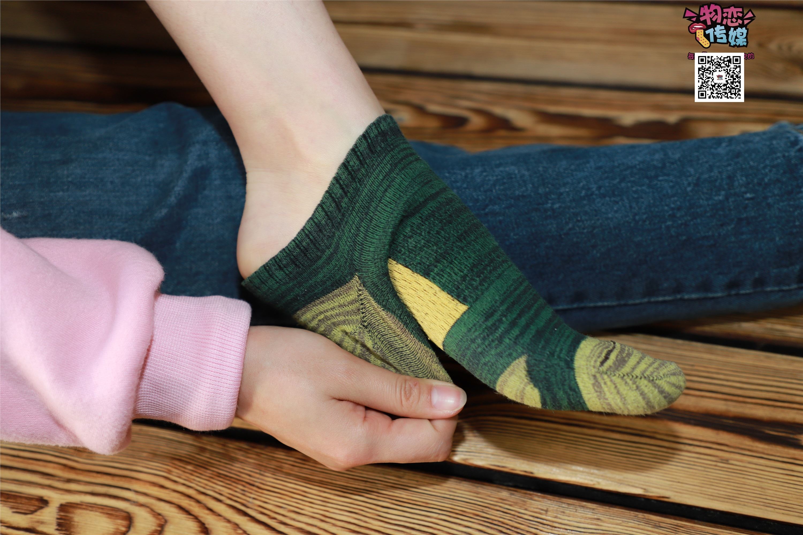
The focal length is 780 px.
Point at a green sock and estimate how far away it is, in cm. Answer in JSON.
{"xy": [442, 291], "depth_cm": 38.0}
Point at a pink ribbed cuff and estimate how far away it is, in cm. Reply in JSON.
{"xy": [193, 361], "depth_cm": 37.4}
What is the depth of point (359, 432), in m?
0.39
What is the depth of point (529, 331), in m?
0.37
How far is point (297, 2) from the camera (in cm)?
37.9
